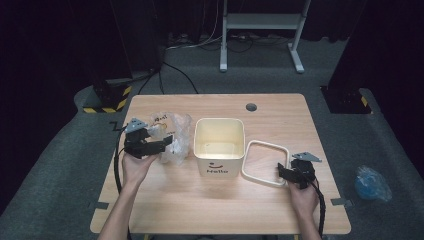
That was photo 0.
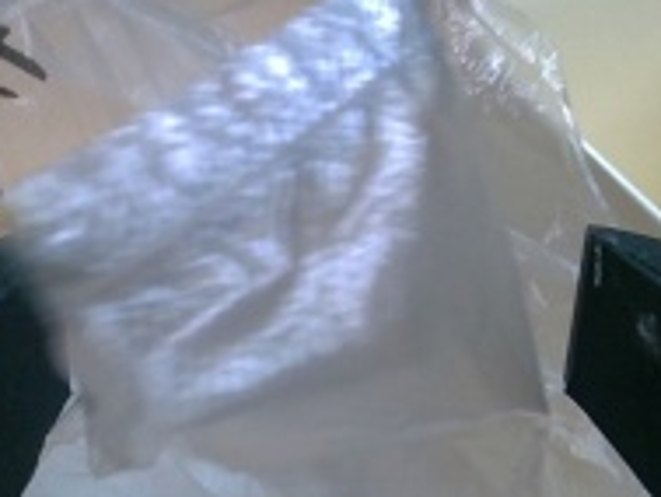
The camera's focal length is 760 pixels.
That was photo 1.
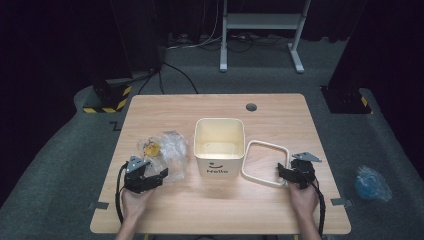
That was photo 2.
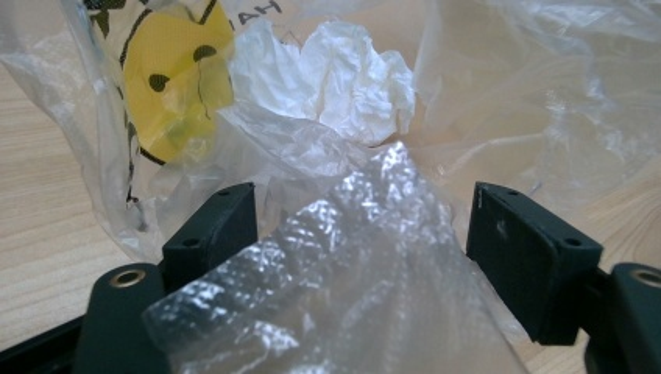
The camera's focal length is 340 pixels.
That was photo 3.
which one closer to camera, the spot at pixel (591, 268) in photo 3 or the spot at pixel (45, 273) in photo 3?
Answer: the spot at pixel (591, 268) in photo 3
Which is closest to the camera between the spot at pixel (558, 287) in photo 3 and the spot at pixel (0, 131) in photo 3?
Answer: the spot at pixel (558, 287) in photo 3
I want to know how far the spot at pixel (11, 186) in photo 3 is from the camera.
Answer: 16.1cm
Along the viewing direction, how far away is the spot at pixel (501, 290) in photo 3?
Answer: 8.6cm
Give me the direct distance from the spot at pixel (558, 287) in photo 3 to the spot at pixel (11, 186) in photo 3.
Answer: 22.1cm
